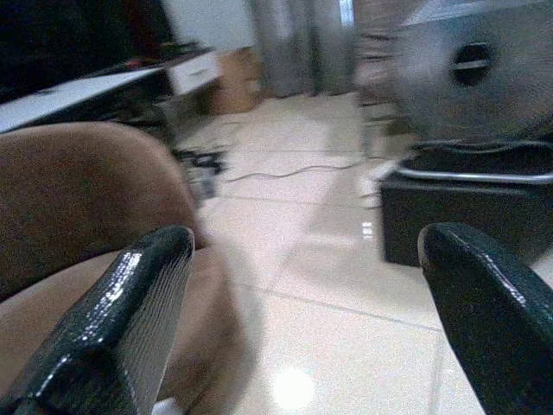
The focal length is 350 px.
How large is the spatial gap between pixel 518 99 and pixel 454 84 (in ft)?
0.513

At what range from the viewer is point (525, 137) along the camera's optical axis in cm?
99.2

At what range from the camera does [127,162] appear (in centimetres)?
87.0

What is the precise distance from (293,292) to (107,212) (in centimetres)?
61.8

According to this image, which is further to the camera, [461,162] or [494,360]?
[461,162]

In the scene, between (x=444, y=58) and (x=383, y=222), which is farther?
(x=383, y=222)

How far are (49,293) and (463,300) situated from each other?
1013mm

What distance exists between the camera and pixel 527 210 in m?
0.890

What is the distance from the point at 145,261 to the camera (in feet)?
0.241

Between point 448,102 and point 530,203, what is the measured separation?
12.91 inches

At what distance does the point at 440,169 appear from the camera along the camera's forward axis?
988 mm

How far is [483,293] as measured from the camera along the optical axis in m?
0.074

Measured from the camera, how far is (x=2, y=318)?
0.826 m

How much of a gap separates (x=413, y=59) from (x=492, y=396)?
994 millimetres

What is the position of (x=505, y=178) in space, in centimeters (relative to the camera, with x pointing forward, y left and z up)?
(89.5, -57.8, 7.1)

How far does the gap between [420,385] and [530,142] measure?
73.6 centimetres

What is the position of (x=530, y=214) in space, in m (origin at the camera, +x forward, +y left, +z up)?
(0.897, -0.644, -0.022)

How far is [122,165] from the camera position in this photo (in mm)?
872

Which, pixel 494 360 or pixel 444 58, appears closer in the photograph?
pixel 494 360

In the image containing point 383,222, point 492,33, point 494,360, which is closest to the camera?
point 494,360

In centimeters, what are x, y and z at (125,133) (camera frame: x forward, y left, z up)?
(88.7, 38.8, 18.4)

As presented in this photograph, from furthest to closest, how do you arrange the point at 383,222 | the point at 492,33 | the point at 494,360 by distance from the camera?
the point at 383,222 → the point at 492,33 → the point at 494,360

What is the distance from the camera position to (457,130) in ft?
3.151
